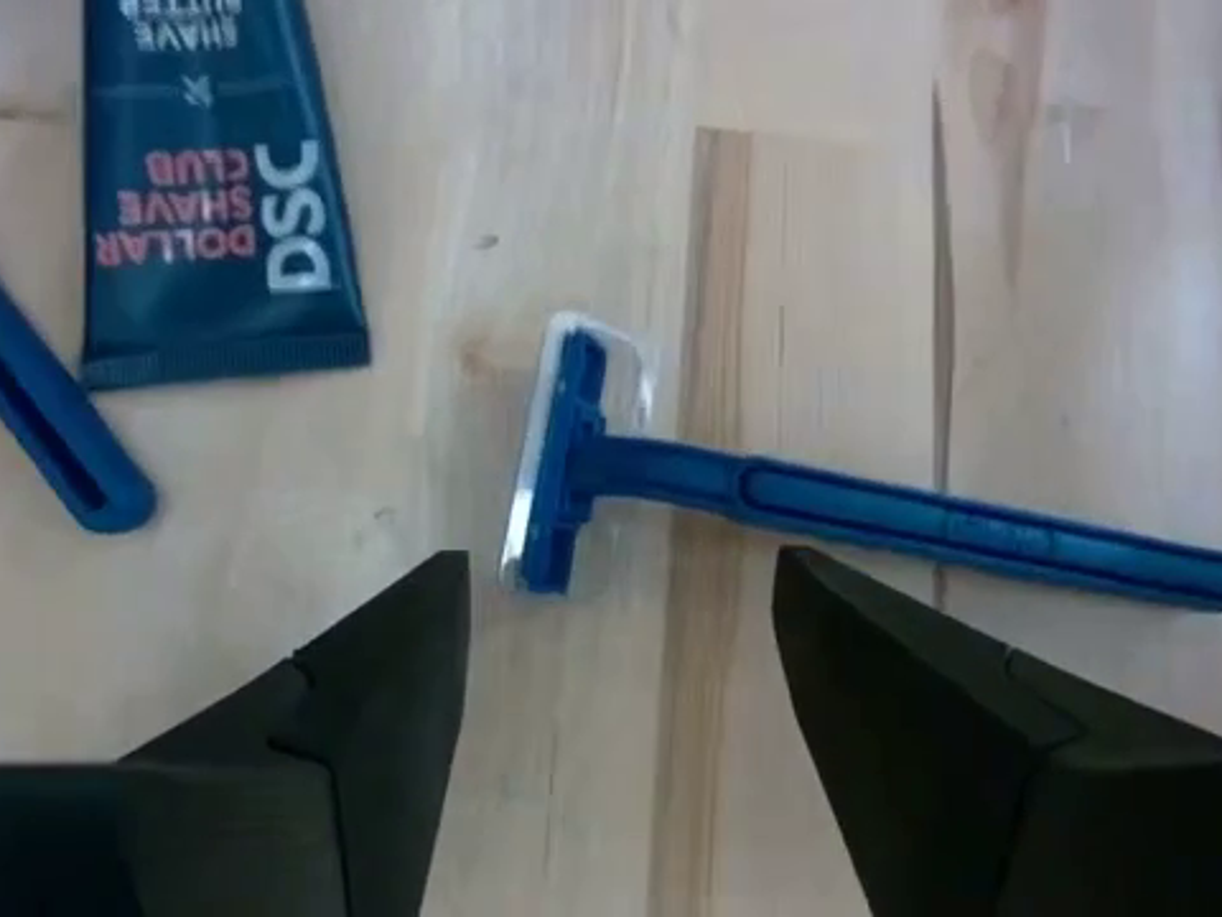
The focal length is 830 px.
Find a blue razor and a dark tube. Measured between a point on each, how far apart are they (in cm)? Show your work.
Blue razor: pixel (869, 510), depth ≈ 12.8 cm
Dark tube: pixel (222, 220), depth ≈ 13.0 cm
Offset in the image plane ≈ 11.0 cm
Depth offset = 13.0 - 12.8 = 0.2 cm
Distance = √(offset in the image plane² + depth offset²) = √(11.0² + 0.2²) = 11.0 cm
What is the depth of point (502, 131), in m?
0.145
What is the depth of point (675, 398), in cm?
13.7
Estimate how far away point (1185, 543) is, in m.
0.137
